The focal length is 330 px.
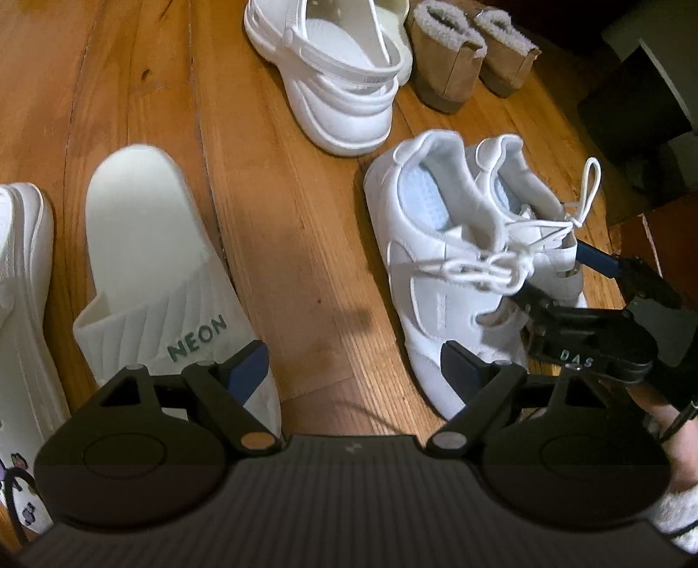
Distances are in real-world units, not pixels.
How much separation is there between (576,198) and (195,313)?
0.515 metres

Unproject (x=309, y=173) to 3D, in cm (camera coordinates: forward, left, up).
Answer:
(26.5, 3.8, 8.4)

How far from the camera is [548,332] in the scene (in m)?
0.169

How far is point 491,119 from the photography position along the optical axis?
0.373 metres

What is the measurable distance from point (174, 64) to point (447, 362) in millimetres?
353

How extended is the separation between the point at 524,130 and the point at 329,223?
345 millimetres

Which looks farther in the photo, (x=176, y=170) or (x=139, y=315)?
(x=176, y=170)

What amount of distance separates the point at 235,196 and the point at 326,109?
0.100 meters

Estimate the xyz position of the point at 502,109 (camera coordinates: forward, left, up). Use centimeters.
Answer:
(39.1, -21.4, 23.5)

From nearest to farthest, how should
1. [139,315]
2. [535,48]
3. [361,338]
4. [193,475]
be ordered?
[193,475]
[139,315]
[361,338]
[535,48]

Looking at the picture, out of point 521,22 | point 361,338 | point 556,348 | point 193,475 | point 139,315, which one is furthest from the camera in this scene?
point 521,22

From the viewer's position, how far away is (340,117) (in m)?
0.235

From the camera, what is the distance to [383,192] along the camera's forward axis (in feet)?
0.726

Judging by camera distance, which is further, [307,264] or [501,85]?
[501,85]

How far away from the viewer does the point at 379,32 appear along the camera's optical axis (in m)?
0.233

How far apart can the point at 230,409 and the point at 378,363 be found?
187 mm

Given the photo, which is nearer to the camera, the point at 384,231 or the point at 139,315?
the point at 139,315

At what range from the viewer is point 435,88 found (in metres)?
0.306

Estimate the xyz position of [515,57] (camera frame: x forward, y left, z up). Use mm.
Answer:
(335, -223, 295)

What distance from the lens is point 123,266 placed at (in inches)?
6.79

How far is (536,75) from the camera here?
480 mm

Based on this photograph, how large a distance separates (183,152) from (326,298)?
171mm

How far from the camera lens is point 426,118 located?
32.8cm
